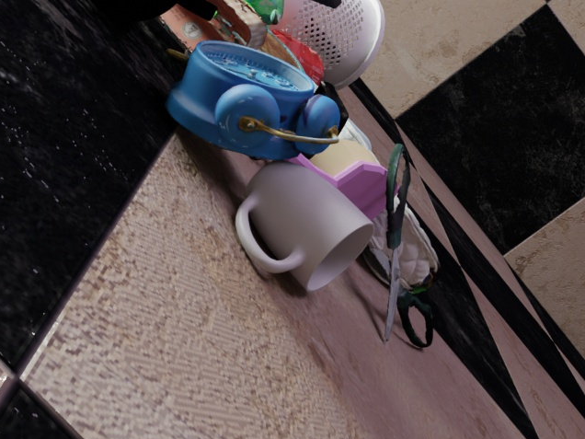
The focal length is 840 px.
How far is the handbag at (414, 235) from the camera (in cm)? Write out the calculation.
Edges: (340, 132), (428, 286)
Real size ≈ 20.8 cm
Size in pixels = √((428 - 340)² + (286 - 132)²) = 177 px
Distance = focal length · real size / size in pixels = 840 · 20.8 / 177 = 98.7 cm
